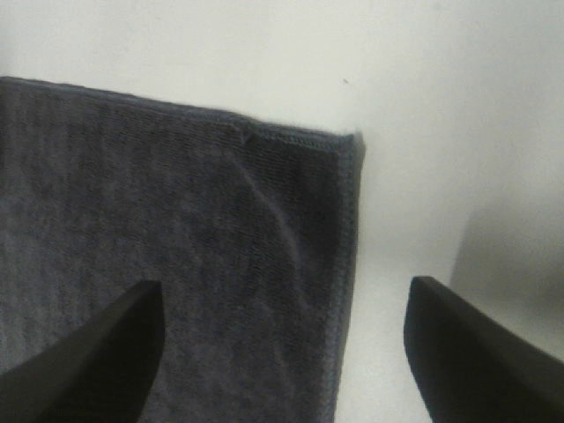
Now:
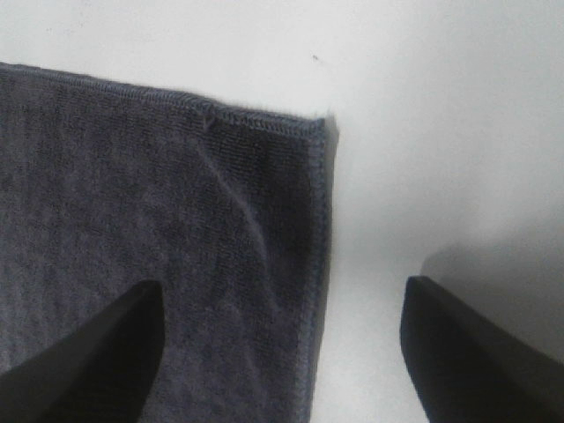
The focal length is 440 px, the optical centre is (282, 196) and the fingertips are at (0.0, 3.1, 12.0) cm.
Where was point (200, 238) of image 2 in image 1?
[234, 242]
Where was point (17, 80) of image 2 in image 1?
[61, 98]
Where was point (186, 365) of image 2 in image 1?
[217, 360]
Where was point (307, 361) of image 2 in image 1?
[333, 355]
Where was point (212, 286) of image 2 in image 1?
[244, 286]
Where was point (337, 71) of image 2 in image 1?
[366, 93]
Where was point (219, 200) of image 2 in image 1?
[253, 207]
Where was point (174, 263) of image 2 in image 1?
[207, 265]
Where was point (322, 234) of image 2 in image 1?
[349, 238]
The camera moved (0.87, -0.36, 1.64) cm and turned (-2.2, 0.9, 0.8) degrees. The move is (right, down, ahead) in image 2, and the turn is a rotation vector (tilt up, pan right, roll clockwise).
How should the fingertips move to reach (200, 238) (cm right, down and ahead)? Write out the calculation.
Match in image 1: (234, 242)
Lens distortion: small
Without the rotation = (234, 242) rotated by (2.2, -0.9, -0.8) degrees = (228, 226)
Shift in x = 228 - 200 = 28 px
Pixels from centre = 228 - 282 = -54 px
Depth = (focal length * move right - pixels from centre * move ahead) / shift = (440 * 0.87 - (-54) * 1.64) / 28 = (382.8 - (-88.56)) / 28 = 471.36 / 28 = 16.8 cm
Right of the camera = (x - centre x) * depth / focal length = (200 - 282) * 16.8 / 440 = -3.1 cm
Down from the camera = (y - centre y) * depth / focal length = (238 - 196) * 16.8 / 440 = 1.6 cm
Offset = (right, down, depth) - fingertips = (-3.1, 1.6, 16.8) - (0.0, 3.1, 12.0) = (-3.1, -1.5, 4.8) cm
Between the fingers? no
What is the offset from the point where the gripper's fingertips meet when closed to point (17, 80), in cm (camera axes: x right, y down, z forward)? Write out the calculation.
Match in image 1: (61, 98)
Lens distortion: small
Without the rotation = (61, 98) rotated by (2.2, -0.9, -0.8) degrees = (49, 82)
Shift in x = 49 - 17 = 32 px
Pixels from centre = 49 - 282 = -233 px
Depth = (focal length * move right - pixels from centre * move ahead) / shift = (440 * 0.87 - (-233) * 1.64) / 32 = (382.8 - (-382.12)) / 32 = 764.92 / 32 = 23.9 cm
Right of the camera: about -14.2 cm
Down from the camera: about -6.2 cm
Offset = (right, down, depth) - fingertips = (-14.2, -6.2, 23.9) - (0.0, 3.1, 12.0) = (-14.2, -9.3, 11.9) cm
Between the fingers? no
